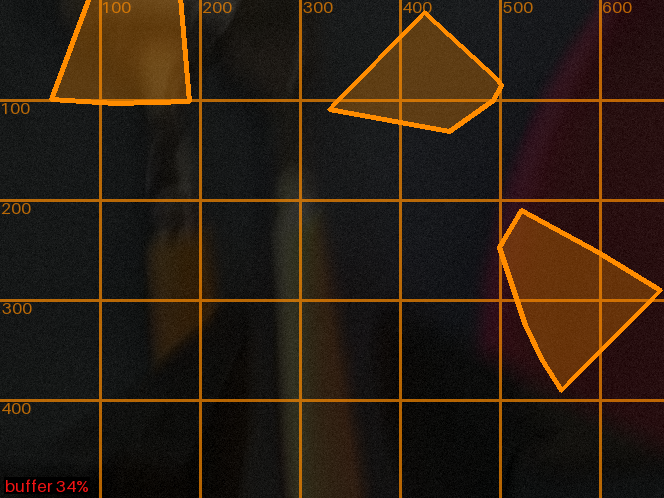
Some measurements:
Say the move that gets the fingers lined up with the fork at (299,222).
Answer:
0.1 in left, 0.4 in up
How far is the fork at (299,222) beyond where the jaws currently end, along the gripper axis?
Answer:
1.1 in
